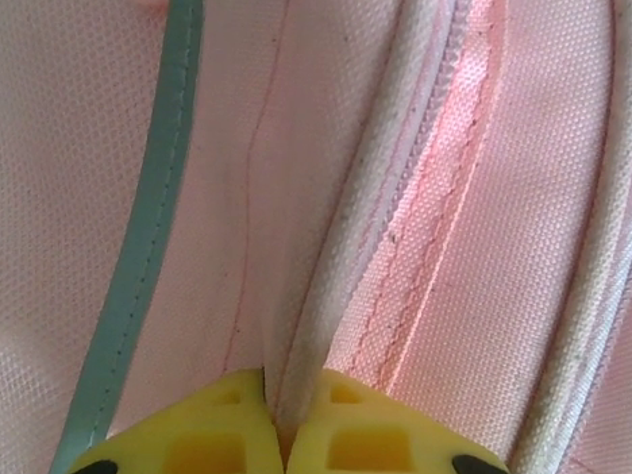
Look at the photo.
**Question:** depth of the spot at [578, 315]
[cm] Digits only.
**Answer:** 10.5

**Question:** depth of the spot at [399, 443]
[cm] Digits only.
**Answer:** 7.1

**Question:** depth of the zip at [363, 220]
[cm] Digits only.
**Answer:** 7.2

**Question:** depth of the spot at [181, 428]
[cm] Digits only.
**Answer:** 7.2

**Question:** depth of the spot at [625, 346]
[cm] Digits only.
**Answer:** 11.1

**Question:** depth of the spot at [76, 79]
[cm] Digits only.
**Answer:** 9.7

